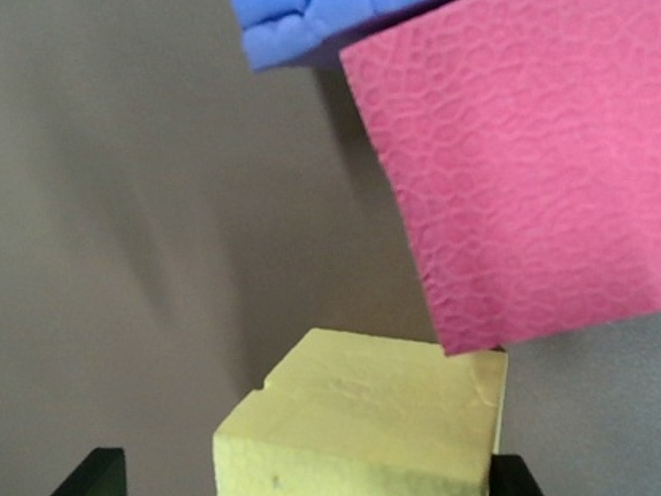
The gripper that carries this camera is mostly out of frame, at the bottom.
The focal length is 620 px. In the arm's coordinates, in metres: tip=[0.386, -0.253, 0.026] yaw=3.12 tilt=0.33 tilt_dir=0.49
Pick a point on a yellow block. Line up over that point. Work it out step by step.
Yellow block: at (359, 493)
Spot straight below the gripper: (308, 486)
Offset right in the image ~ 0.023 m
Offset up in the image ~ 0.020 m
Image right, in the arm's axes = (cos(yaw), sin(yaw)) = (cos(3.12), sin(3.12)) = (-1.000, 0.022)
Image up, in the arm's axes = (-sin(yaw), cos(yaw)) = (-0.022, -1.000)
Move = offset right * image right + offset up * image up = 0.023 * (-1.000, 0.022) + 0.020 * (-0.022, -1.000) = (-0.023, -0.019) m
Goal = tip + move = (0.386, -0.253) + (-0.023, -0.019) = (0.363, -0.272) m
Distance to move = sqrt((-0.023)**2 + (-0.019)**2) = 0.030 m
Lined up before the move (within 0.02 m)? 0.030 >= 0.02, so no
